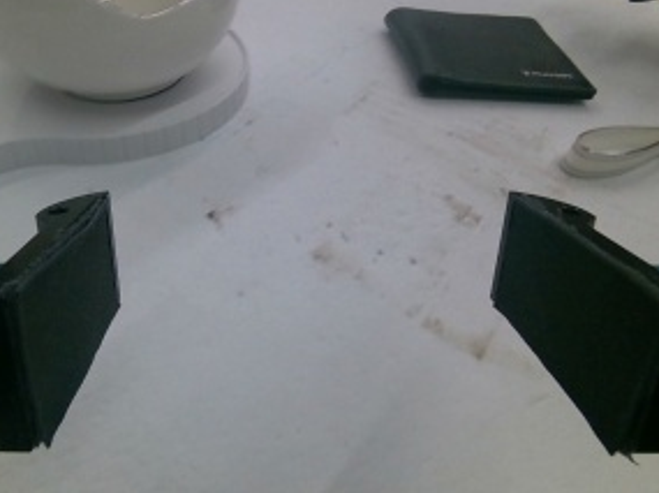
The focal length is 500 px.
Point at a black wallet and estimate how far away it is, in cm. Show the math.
Location: (477, 56)
Edge pixels: (398, 50), (571, 63)
Size in pixels = sqrt((571 - 398)^2 + (63 - 50)^2) = 173 px
Real size ≈ 11.4 cm
Depth = focal length * real size / size in pixels = 500 * 11.4 / 173 = 32.9 cm
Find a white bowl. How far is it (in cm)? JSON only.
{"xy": [102, 12], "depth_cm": 20.1}
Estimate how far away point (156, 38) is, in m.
0.218
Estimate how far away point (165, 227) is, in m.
0.217
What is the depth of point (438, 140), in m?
0.280
